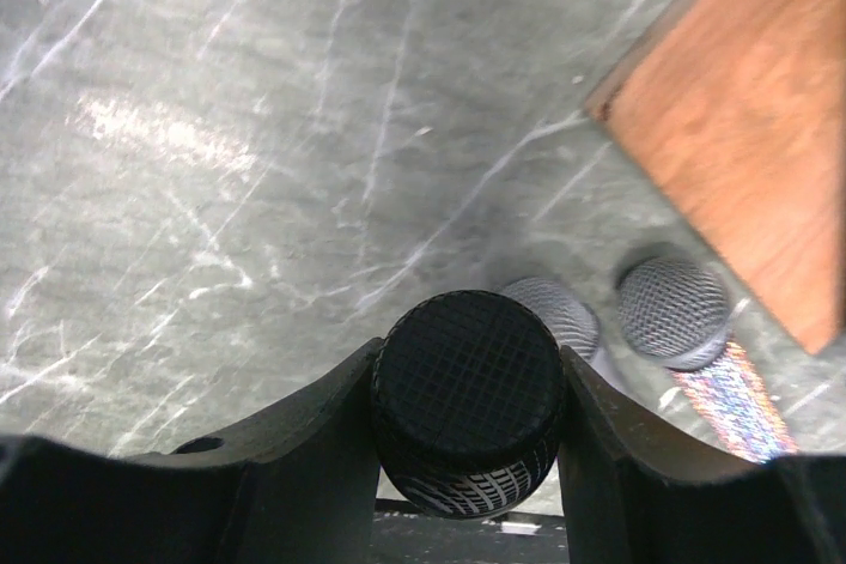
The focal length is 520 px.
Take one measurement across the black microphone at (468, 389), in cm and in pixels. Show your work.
Actual size ≈ 5.3 cm
Edges: (468, 291), (468, 517)
Size in the image = 517 - 291 = 226 px
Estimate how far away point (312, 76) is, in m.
0.174
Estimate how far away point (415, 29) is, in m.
0.174
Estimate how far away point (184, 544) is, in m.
0.051
